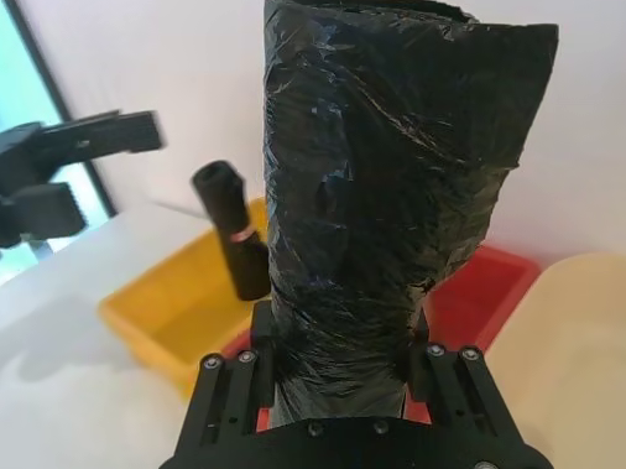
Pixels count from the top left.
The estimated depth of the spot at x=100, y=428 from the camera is 46.2 cm.
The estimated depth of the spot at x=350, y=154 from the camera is 9.8 cm.
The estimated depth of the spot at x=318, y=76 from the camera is 9.2 cm.
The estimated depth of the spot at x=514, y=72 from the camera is 8.4 cm.
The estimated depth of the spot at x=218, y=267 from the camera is 59.2 cm.
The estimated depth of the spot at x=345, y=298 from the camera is 13.0 cm.
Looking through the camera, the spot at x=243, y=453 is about 10.9 cm away.
